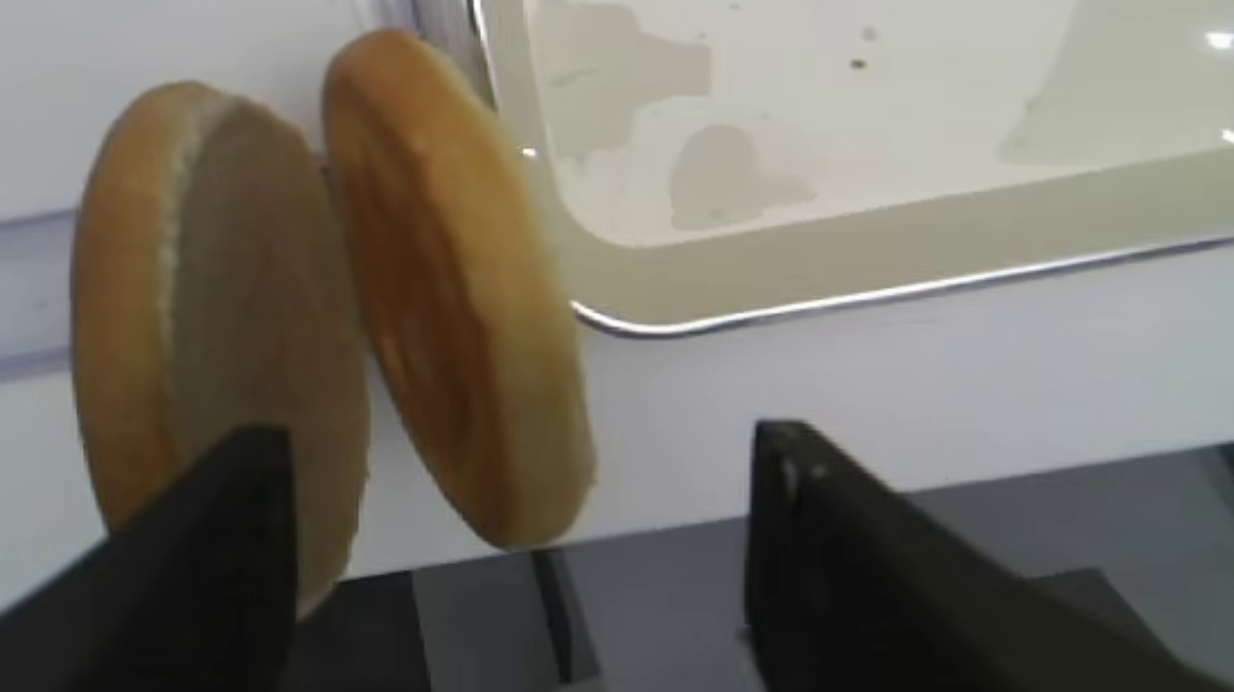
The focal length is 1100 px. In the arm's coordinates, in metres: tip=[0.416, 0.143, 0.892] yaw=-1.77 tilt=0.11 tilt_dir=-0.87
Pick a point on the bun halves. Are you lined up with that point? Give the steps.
Bun halves: at (332, 303)
Where the gripper would land: (503, 384)
Gap right in the picture ≈ -0.029 m
Gap up in the picture ≈ -0.009 m, after correcting for the viewing angle (in raw pixels, the point is above the landing spot)
Picture right, in the arm's axes = (cos(yaw), sin(yaw)) = (cos(-1.77), sin(-1.77)) = (-0.198, -0.980)
Picture up, in the arm's axes = (-sin(yaw), cos(yaw)) = (0.980, -0.198)
Move = gap right × picture right + gap up × picture up = -0.029 × (-0.198, -0.980) + (-0.009) × (0.980, -0.198) = (-0.003, 0.030) m
New position = tip + move = (0.416, 0.143) + (-0.003, 0.030) = (0.413, 0.173) m
Distance to move = √((-0.003)² + 0.030²) = 0.030 m
Lined up (within 0.02 m)? 0.030 ≥ 0.02, so no
